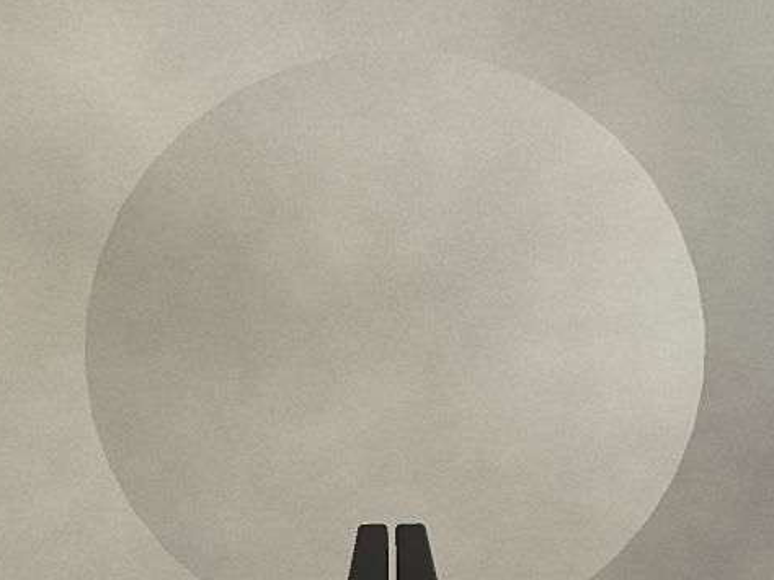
[request] In image space from the wrist cam, does the gripper go up or down toward the plate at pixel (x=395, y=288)?
a) up
b) down
[reply] a)
[request] Please state the horizontal and vertical adjustment that aligns the gripper's axis with point (x=438, y=154).
a) 1.0 cm to the right / 4.4 cm down
b) 1.0 cm to the right / 4.4 cm up
[reply] b)
